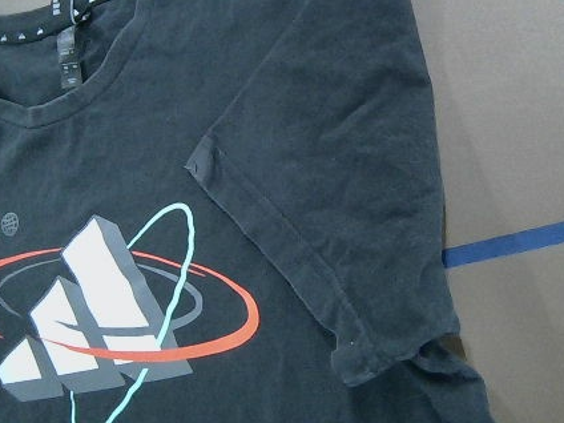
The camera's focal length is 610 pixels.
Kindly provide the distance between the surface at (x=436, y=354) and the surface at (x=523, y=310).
~4.8cm

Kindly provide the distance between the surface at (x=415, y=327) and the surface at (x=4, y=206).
~33.0cm

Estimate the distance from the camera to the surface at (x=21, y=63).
~46.8cm

